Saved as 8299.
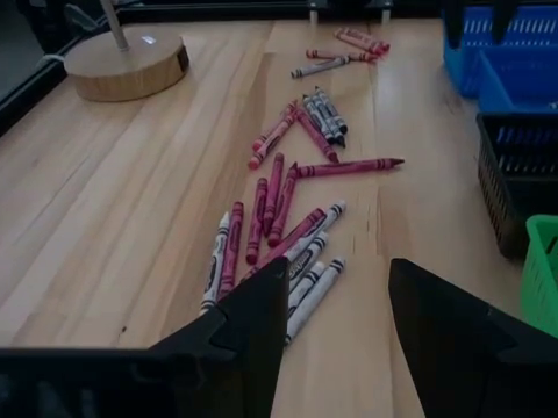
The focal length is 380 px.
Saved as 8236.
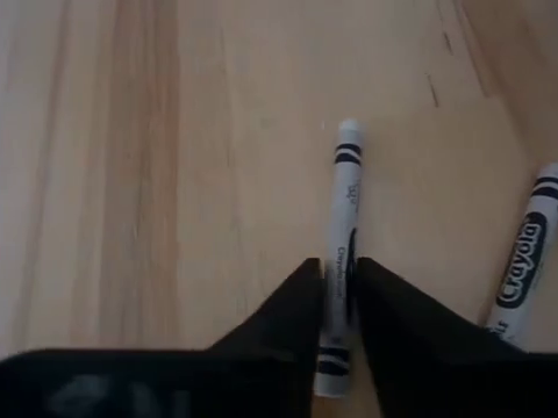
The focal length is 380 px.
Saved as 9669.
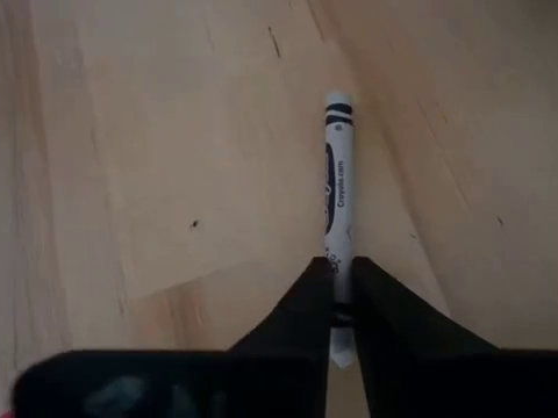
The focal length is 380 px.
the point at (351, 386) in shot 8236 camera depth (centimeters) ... 8.7
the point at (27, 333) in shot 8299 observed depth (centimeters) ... 24.4
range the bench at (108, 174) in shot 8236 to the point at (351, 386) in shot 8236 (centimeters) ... 9.2
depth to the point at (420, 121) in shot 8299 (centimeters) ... 36.7
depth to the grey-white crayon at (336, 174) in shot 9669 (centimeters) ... 10.8
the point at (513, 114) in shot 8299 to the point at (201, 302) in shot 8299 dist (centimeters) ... 26.1
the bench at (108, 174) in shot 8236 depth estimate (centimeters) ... 11.9
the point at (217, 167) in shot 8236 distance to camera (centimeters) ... 11.3
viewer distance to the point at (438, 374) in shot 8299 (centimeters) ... 7.4
